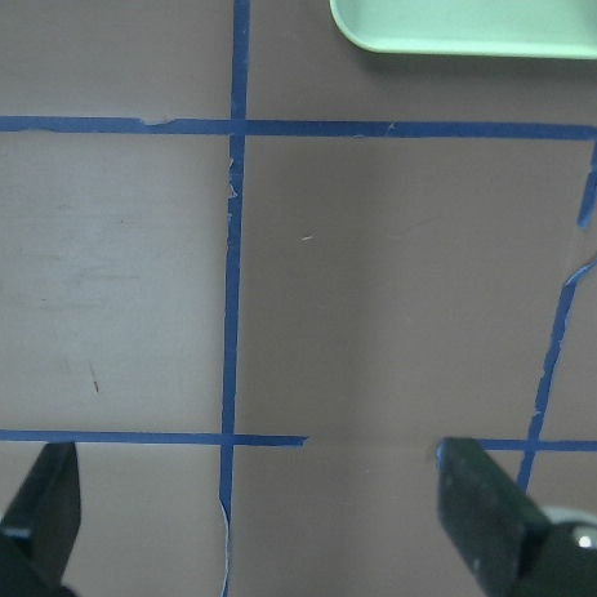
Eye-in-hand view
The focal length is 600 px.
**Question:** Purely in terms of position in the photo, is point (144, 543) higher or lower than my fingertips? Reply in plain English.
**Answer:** In the photo, point (144, 543) appears lower than the fingertips.

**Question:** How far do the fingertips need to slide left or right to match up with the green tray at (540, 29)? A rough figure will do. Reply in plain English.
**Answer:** Approximately 0.18 m to the right.

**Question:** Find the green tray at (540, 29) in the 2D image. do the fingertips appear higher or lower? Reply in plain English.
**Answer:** In the 2D image, the fingertips appear lower than the green tray at (540, 29).

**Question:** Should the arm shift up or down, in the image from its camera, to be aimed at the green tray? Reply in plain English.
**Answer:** Go up.

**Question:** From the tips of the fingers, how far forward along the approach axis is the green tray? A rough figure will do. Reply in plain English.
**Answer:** 0.25 m ahead.

